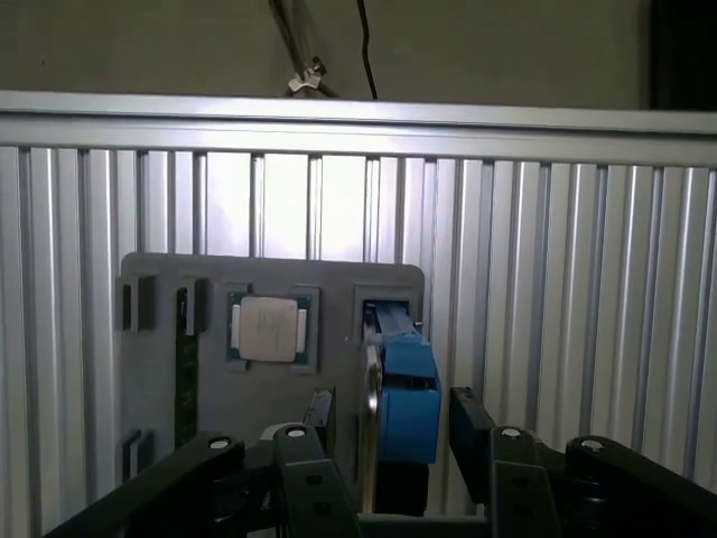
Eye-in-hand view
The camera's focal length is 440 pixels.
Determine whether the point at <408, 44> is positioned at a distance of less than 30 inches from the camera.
no
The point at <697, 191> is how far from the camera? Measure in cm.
30.8 centimeters
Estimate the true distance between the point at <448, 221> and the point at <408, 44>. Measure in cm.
91.6 centimeters
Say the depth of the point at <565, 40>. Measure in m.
1.071 meters
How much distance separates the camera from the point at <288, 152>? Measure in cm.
30.2 centimeters
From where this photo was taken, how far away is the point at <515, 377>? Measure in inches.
12.4 inches
